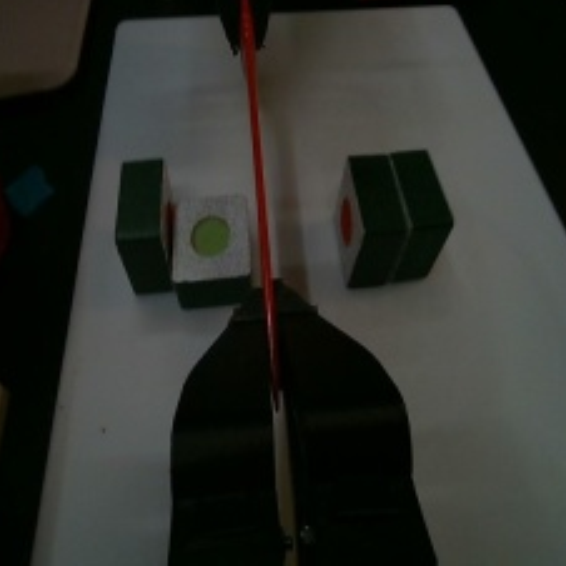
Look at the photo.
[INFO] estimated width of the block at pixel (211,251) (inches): 1.5
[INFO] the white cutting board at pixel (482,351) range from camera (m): 0.196
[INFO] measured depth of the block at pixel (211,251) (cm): 19.2
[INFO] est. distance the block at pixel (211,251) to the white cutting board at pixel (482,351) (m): 0.143
